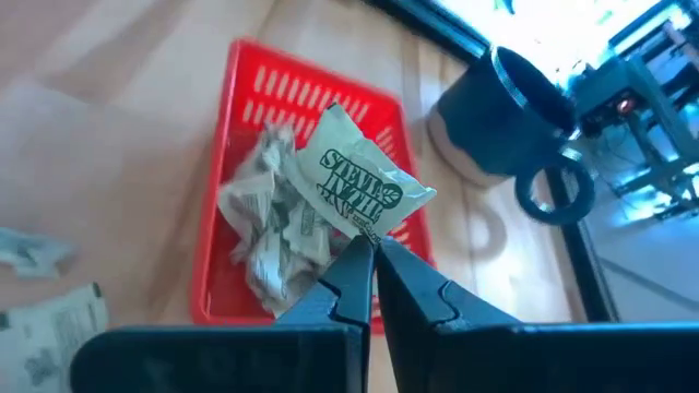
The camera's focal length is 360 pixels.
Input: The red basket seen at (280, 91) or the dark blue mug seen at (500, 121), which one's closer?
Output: red basket
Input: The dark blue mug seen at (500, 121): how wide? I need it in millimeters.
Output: 151
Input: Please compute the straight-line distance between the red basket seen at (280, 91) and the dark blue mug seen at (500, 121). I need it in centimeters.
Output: 17.4
